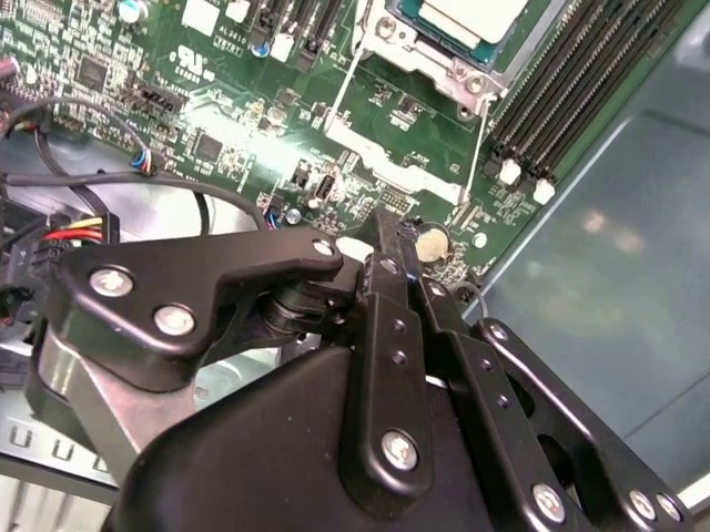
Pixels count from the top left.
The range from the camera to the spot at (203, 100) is 8 inches.
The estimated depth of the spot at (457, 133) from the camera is 8 inches.
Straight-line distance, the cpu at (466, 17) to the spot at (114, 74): 6 inches.
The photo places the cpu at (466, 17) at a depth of 7 inches.
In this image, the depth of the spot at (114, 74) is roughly 8 inches.
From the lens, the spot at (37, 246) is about 6 inches away.
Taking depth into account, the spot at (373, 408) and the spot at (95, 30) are 8 inches apart.
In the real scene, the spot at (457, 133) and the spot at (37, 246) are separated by 7 inches, point to point.
